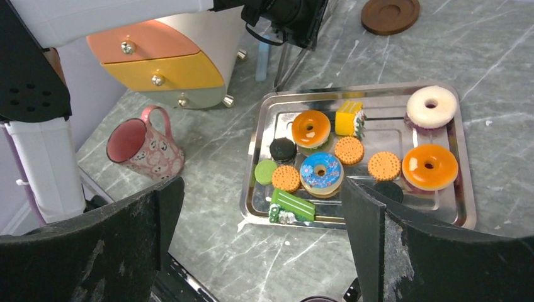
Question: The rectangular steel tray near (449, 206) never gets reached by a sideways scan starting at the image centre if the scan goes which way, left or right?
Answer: left

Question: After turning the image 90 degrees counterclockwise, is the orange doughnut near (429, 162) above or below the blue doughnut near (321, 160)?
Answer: above

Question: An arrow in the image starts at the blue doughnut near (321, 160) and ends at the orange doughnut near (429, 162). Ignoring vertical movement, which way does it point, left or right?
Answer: right

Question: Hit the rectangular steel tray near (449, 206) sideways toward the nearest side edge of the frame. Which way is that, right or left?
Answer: right

